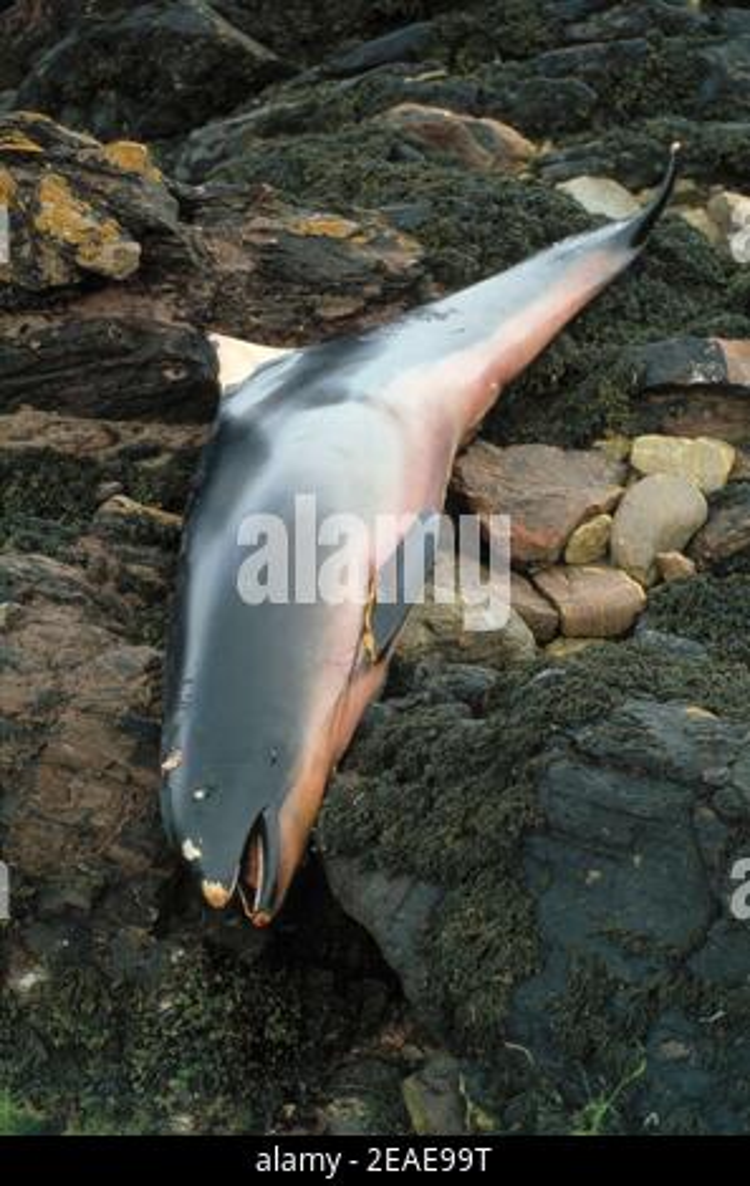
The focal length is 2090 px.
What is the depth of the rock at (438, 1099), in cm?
514.1
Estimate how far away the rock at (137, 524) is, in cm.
752.3
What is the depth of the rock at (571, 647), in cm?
757.0
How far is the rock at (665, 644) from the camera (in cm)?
675.0
